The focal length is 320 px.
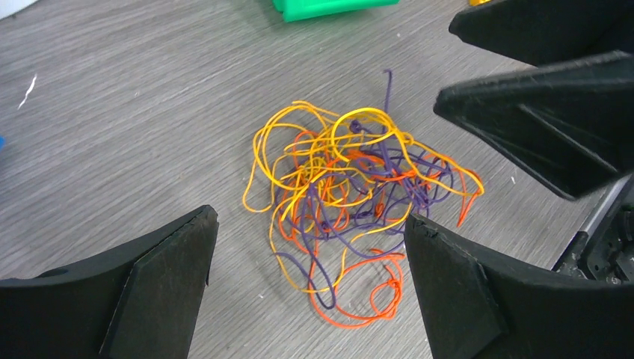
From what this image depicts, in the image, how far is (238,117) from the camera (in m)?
0.25

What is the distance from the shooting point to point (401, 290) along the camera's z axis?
26.7 cm

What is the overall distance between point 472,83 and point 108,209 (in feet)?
0.74

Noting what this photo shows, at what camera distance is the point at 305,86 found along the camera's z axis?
278 millimetres

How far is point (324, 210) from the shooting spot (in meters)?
0.26

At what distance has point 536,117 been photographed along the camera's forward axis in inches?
5.55

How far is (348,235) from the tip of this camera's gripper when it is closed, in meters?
0.12

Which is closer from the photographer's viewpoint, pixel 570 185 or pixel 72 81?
pixel 570 185

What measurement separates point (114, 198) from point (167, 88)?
0.09 m

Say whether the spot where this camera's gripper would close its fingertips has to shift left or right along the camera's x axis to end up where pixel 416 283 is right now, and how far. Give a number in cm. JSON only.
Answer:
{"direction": "right", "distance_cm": 4.3}

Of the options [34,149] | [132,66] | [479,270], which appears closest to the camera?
[479,270]

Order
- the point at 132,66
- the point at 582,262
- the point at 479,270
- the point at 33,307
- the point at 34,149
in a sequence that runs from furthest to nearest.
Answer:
the point at 582,262 > the point at 132,66 > the point at 34,149 > the point at 479,270 > the point at 33,307

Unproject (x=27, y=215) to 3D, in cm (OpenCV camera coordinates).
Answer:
(-17.4, 2.1, 19.2)

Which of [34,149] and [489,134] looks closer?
[489,134]

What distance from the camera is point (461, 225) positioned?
306mm

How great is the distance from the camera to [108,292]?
0.07m

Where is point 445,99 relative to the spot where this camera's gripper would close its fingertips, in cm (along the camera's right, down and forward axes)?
(6.4, -5.7, 0.4)

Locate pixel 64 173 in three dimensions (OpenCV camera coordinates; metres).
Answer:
(-0.160, -0.004, 0.203)

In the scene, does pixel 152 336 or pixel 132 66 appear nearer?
pixel 152 336

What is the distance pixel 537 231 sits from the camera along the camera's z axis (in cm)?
33.9

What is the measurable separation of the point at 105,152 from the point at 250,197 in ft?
0.33

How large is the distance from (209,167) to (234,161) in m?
0.02

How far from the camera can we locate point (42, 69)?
0.694ft

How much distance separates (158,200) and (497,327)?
0.21 metres

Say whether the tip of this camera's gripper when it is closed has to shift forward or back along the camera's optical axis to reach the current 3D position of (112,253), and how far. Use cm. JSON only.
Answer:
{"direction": "back", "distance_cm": 5.8}

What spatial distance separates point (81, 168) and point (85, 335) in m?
0.18

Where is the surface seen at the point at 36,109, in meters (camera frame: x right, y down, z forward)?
(-0.180, -0.045, 0.205)
